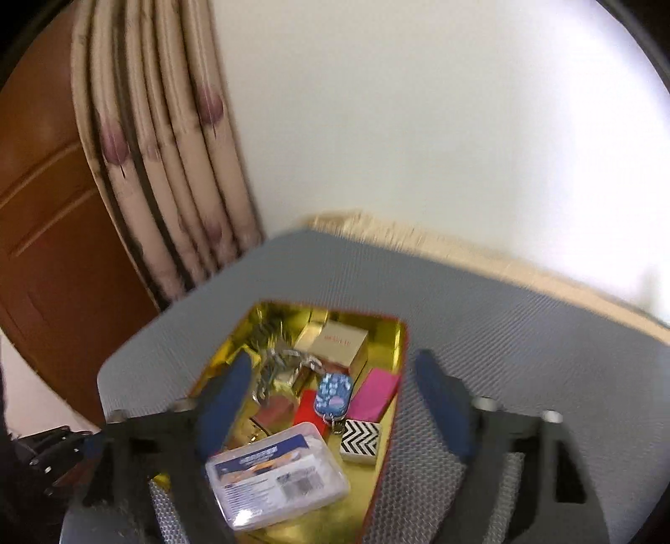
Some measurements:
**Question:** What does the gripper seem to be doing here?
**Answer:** It looks to be reaching toward a gold tray of small items, probably to pick one up or place one.

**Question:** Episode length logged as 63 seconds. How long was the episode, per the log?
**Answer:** 63 seconds

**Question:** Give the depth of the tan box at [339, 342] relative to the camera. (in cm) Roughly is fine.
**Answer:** 24 cm

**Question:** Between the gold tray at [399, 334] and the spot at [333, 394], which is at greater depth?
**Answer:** the gold tray

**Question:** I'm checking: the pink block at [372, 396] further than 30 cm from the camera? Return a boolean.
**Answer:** false

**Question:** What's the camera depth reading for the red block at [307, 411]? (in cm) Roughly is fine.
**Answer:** 22 cm

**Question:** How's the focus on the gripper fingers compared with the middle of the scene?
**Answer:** Fingers are blurry, middle is sharper

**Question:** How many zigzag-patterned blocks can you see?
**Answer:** Just one

